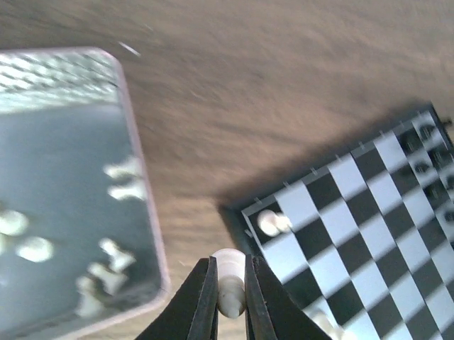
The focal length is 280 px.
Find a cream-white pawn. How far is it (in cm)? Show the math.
Position in the image: (13, 221)
Edges: (14, 211), (14, 235)
Apparent size = 235 − 211 = 24 px
Physical size ≈ 1.6 cm
Depth = focal length × physical size / apparent size = 280 × 1.6 / 24 = 18.7 cm
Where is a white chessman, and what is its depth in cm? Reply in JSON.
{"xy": [122, 258], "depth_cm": 19.5}
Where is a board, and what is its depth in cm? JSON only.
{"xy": [362, 255], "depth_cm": 25.5}
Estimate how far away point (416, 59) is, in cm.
35.1
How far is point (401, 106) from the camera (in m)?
0.33
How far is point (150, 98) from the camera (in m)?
0.24
